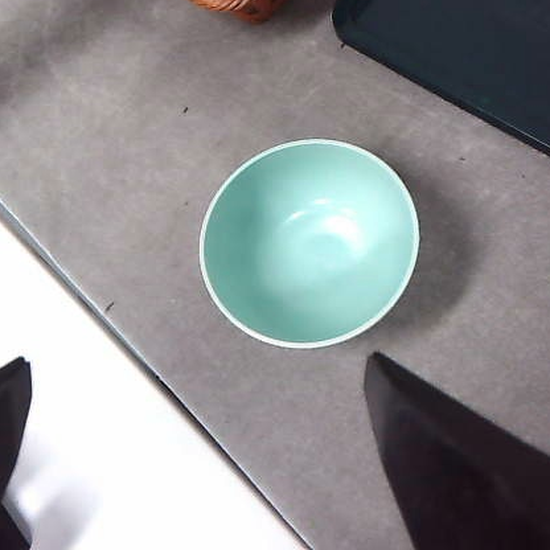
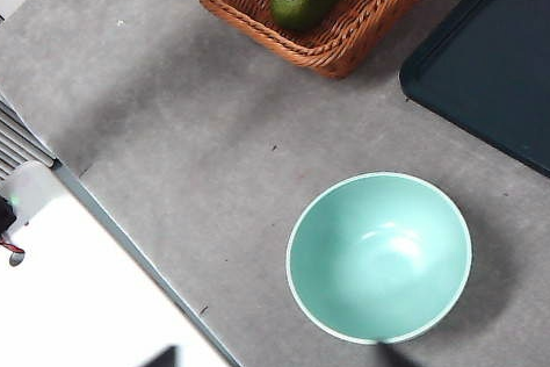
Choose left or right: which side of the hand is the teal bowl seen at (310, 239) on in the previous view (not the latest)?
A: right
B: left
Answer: A
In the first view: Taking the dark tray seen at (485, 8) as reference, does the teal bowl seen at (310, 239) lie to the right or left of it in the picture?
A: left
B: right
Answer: A
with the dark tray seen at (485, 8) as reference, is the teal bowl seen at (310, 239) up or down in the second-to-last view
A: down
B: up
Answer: A
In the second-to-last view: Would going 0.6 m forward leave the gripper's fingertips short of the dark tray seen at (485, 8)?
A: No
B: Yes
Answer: A
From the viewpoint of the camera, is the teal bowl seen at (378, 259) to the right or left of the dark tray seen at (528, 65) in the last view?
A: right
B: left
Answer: B
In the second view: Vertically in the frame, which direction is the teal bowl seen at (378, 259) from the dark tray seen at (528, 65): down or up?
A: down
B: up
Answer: A
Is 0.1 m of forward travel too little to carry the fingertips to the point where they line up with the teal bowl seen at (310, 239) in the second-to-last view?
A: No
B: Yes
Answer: B
